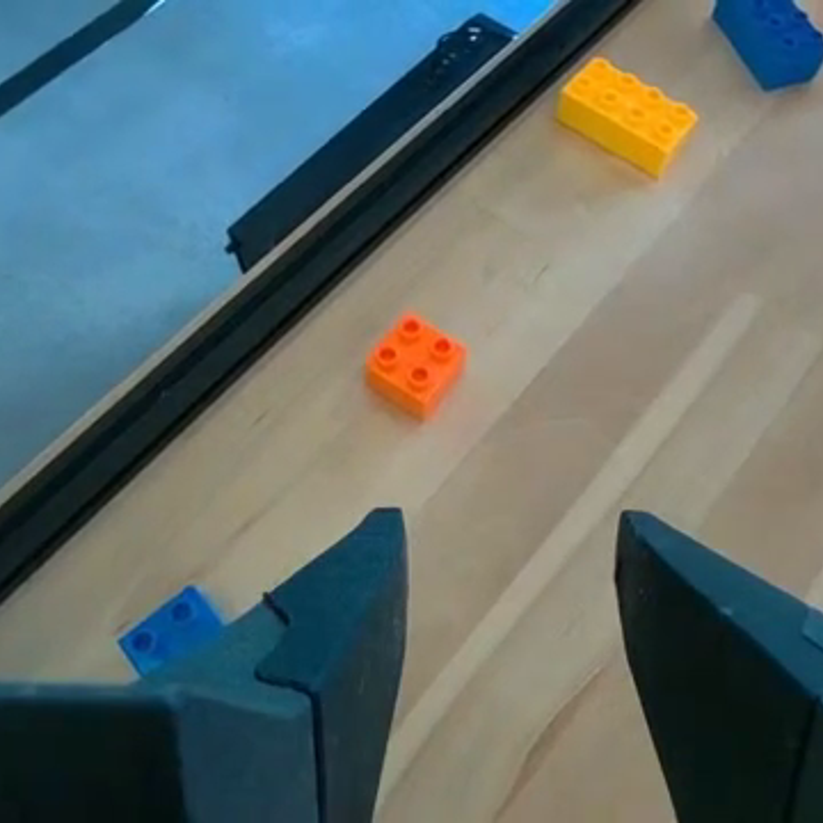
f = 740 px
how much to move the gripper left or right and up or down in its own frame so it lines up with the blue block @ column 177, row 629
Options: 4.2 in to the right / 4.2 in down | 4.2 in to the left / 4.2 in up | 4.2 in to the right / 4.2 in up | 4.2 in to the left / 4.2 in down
4.2 in to the left / 4.2 in down
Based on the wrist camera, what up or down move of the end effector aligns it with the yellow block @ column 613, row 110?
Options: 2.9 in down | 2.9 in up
2.9 in up
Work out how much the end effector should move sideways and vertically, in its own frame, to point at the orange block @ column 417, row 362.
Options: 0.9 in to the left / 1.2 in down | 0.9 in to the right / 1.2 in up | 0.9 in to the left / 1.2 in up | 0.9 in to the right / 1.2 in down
0.9 in to the left / 1.2 in down
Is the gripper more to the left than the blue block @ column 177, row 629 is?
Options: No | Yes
No
